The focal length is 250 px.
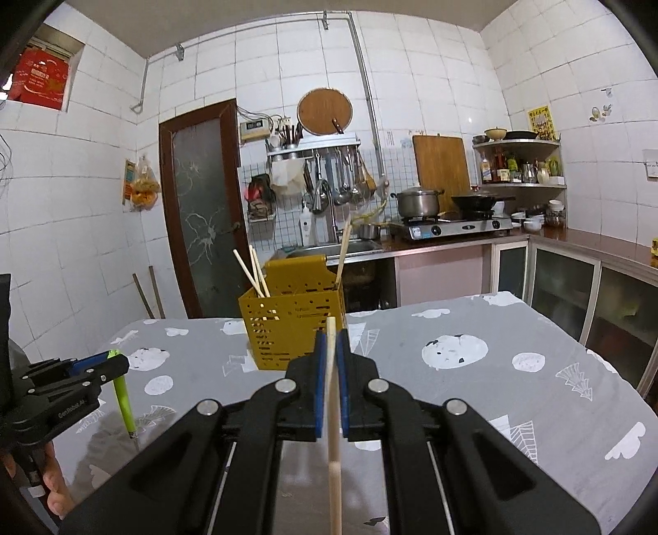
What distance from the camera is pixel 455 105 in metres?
1.49

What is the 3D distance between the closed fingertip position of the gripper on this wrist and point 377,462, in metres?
0.17

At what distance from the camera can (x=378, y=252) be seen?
1.13 metres

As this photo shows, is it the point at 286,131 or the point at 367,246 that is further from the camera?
the point at 286,131

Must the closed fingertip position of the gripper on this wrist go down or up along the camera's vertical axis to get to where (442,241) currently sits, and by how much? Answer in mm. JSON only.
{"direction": "up", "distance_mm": 180}

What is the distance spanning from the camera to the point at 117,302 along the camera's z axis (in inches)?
46.47

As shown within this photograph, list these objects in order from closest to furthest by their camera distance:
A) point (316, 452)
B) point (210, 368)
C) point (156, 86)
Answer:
1. point (316, 452)
2. point (210, 368)
3. point (156, 86)

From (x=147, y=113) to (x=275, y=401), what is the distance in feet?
7.49

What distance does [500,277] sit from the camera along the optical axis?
120.4 cm

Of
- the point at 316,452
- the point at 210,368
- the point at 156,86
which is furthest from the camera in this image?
the point at 156,86

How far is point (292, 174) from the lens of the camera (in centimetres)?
140.5

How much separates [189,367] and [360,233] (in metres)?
1.34

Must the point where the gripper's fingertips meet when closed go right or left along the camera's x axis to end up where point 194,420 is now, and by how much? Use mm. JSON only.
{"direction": "left", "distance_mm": 39}

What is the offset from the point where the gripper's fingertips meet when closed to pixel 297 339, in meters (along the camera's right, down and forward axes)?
(-0.050, 0.065, 0.235)

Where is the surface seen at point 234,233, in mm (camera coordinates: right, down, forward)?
(-646, -248, 1616)

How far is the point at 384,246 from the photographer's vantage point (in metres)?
1.25

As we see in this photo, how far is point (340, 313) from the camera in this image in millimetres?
346

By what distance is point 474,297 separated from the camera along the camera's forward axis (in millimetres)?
511

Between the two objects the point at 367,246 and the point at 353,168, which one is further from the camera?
the point at 353,168

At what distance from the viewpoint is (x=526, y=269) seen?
1.20 meters

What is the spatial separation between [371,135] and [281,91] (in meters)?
0.70

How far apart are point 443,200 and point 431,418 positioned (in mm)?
1796

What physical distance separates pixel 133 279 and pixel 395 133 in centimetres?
208.7

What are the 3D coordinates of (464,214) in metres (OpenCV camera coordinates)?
(0.829, -0.345, 1.378)

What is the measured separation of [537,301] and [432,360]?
1.39 meters

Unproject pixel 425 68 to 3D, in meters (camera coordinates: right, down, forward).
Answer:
(0.739, -1.566, 1.404)

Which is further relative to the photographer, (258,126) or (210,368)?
(258,126)
